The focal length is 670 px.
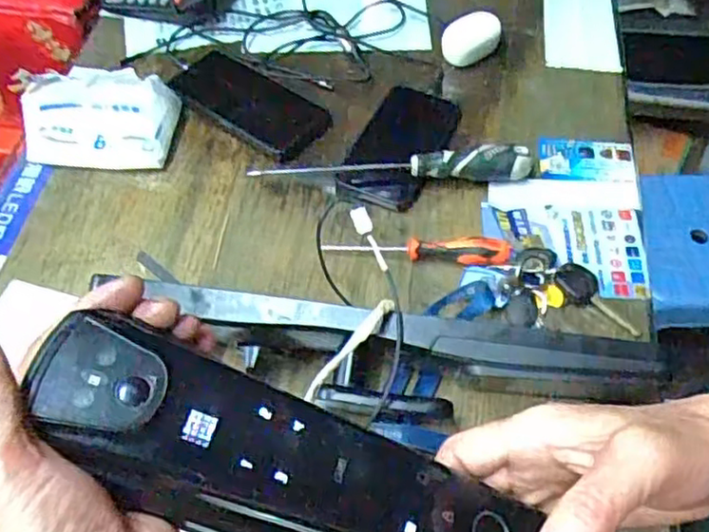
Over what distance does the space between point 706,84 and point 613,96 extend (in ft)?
1.69

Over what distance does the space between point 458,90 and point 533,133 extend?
0.320 ft

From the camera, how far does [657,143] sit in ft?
4.08

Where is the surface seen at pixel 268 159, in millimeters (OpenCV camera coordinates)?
(-84, -105, 658)

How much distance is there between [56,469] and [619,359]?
34.5cm

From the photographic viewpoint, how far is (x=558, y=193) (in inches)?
24.59

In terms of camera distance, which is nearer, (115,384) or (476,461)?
(115,384)

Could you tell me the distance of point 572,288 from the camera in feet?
1.80

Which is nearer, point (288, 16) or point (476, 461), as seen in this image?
point (476, 461)

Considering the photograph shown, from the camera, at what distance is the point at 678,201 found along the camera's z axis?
3.436 ft

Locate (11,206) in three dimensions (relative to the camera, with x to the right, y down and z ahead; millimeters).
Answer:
(-331, -57, 648)

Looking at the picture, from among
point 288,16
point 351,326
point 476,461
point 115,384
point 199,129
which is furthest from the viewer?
point 288,16

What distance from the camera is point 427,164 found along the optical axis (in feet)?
2.00

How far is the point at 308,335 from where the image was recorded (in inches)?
18.74

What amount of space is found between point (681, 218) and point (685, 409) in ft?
2.73

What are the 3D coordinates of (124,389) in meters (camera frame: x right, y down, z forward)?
(-0.091, 0.049, 0.265)

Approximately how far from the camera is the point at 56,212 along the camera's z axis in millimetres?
637

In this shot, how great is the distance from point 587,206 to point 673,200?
51.6 cm

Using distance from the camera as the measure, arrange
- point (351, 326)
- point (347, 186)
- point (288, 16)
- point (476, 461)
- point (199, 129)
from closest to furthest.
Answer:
point (476, 461) → point (351, 326) → point (347, 186) → point (199, 129) → point (288, 16)

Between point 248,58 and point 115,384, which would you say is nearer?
point 115,384

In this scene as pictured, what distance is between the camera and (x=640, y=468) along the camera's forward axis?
25.5cm

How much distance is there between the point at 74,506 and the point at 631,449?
0.684ft

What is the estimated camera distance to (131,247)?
24.18 inches
